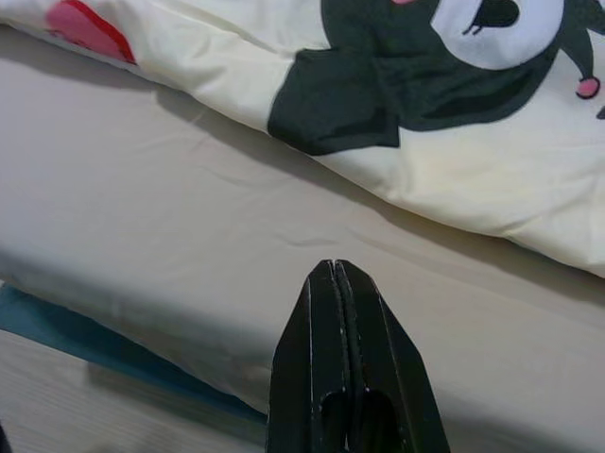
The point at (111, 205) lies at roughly 8.2 in from the camera.
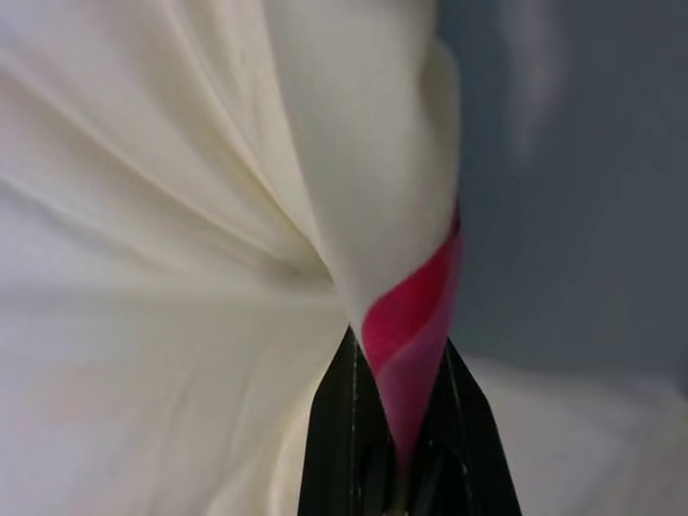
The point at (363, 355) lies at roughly 3.1 in from the camera.
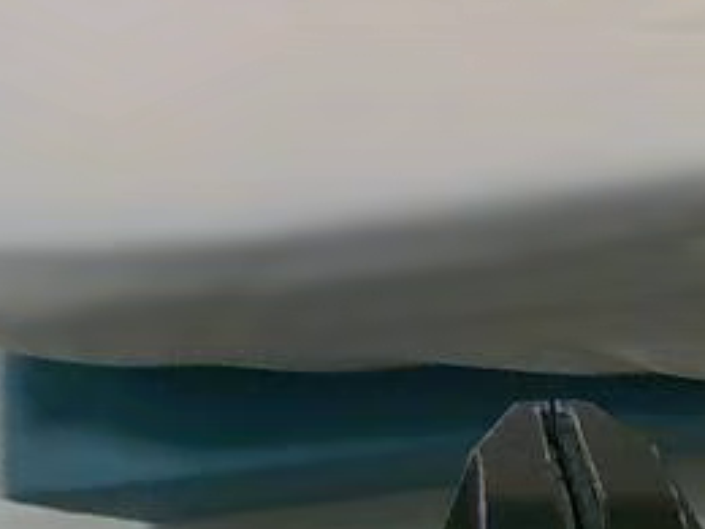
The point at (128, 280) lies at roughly 15.3 in from the camera.
